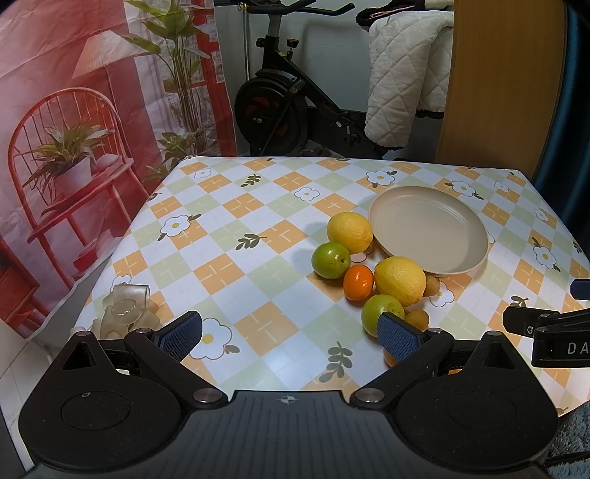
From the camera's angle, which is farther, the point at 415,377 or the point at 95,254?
the point at 95,254

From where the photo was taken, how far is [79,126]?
59.2 cm

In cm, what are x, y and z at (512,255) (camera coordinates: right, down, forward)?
(36.4, 1.0, 34.0)

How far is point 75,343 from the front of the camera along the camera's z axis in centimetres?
7.3

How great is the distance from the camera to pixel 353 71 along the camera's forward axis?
3.822 feet

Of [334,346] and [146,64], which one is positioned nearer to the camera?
[334,346]

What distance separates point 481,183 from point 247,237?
1.645ft

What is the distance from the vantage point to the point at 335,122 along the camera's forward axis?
94.4 cm

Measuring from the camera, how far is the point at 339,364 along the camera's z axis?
0.270 meters

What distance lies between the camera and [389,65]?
683 mm

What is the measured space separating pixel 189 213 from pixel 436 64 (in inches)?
33.07

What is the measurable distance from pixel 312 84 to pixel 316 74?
0.299 meters

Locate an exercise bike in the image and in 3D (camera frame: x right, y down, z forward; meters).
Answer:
(291, 107), at (0.016, -0.665, 1.172)

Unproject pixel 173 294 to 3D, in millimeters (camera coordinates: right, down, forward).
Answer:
(-156, 62, 348)

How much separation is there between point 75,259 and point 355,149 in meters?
1.205

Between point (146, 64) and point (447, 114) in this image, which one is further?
point (146, 64)

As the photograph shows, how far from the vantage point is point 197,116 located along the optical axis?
37.85 inches

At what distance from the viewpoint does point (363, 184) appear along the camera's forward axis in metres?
0.493
